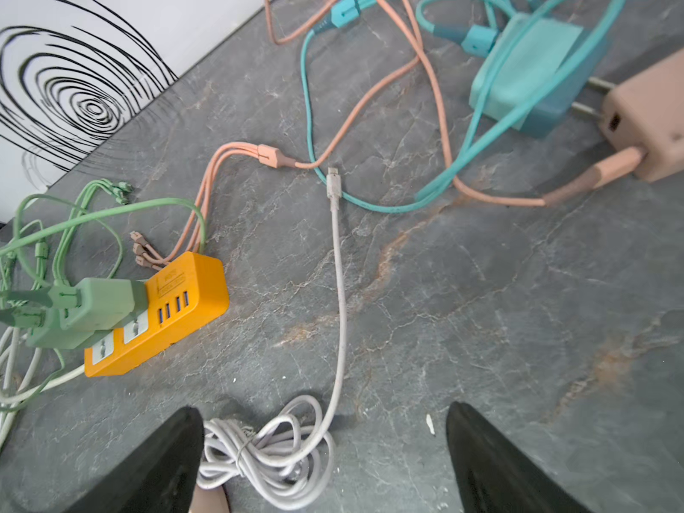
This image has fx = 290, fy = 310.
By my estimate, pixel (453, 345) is 6.4 inches from the camera.
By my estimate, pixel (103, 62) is 14.2 inches from the camera.
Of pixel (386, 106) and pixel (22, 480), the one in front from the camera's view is pixel (386, 106).
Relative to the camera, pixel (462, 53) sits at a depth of 7.7 inches.
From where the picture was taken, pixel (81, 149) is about 18.3 inches away.
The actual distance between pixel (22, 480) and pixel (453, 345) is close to 19.8 inches.
